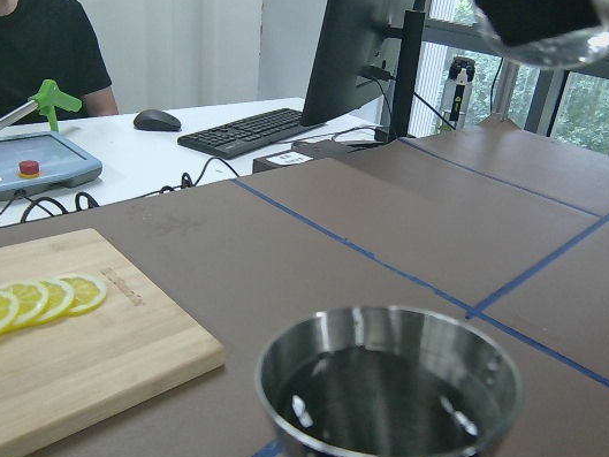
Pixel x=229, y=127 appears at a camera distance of 1.298 m.
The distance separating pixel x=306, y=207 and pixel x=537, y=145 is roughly 0.679 m.
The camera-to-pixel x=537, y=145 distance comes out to 1.142 m.
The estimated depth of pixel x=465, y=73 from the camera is 1.242 m.
